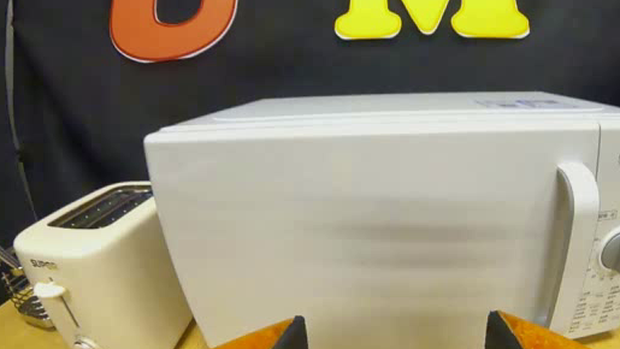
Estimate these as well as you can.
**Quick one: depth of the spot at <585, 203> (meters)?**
Approximately 0.202 m.

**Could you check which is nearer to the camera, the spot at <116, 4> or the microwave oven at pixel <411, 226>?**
The microwave oven at pixel <411, 226>.

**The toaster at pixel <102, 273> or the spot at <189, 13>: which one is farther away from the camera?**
The spot at <189, 13>.

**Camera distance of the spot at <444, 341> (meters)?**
Approximately 0.281 m.

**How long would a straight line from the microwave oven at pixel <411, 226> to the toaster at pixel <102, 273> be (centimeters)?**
Approximately 24.2 cm.

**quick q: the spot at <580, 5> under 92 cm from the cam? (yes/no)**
Yes.

